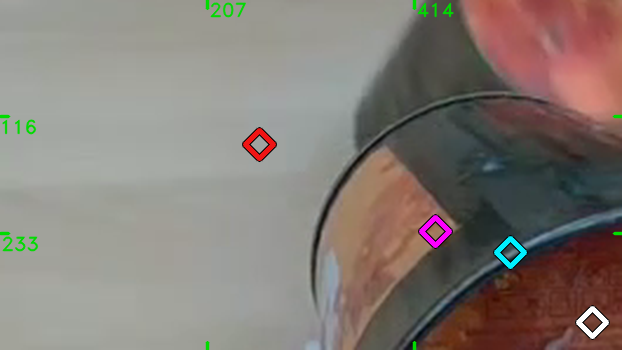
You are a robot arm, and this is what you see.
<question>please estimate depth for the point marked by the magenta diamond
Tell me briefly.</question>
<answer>101 millimetres from the camera.</answer>
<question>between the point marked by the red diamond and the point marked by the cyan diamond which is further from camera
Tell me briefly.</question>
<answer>The point marked by the red diamond, by depth.</answer>
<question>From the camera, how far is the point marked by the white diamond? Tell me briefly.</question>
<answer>Roughly 115 millimetres.</answer>
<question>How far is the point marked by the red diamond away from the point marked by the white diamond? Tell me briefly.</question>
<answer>179 millimetres</answer>
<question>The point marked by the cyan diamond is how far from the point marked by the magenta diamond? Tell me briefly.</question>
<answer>It's about 15 millimetres.</answer>
